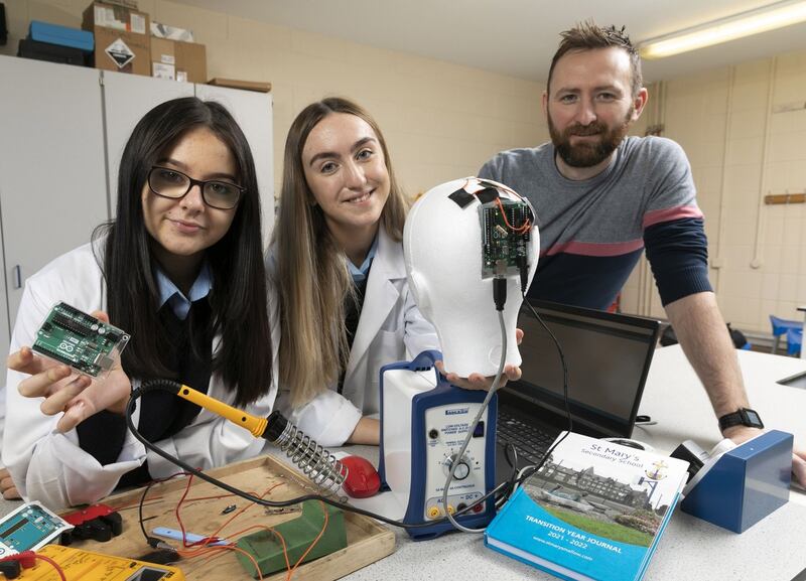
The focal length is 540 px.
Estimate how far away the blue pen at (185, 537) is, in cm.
77.2
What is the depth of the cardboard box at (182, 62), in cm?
299.8
